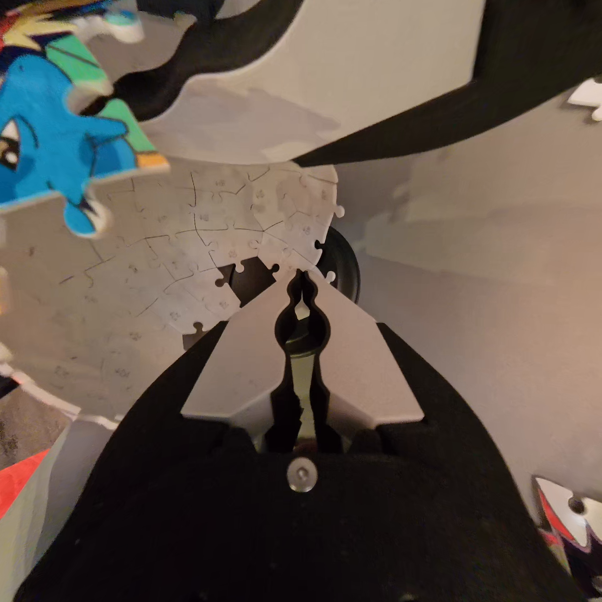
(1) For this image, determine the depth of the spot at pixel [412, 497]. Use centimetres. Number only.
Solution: 4.7
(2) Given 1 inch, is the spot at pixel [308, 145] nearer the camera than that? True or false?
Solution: False
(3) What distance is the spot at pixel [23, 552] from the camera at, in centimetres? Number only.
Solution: 21.8
